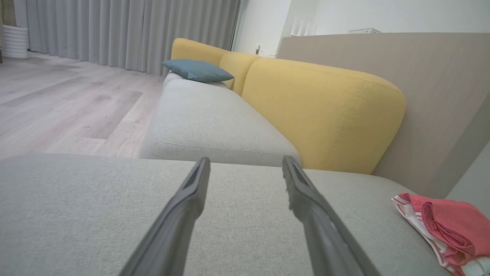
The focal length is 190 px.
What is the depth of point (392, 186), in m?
0.580
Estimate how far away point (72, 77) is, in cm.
196.6
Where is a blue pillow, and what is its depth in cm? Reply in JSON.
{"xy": [201, 71], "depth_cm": 156.1}
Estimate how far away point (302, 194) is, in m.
0.077
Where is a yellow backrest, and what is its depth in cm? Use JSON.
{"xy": [334, 107], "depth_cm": 65.9}
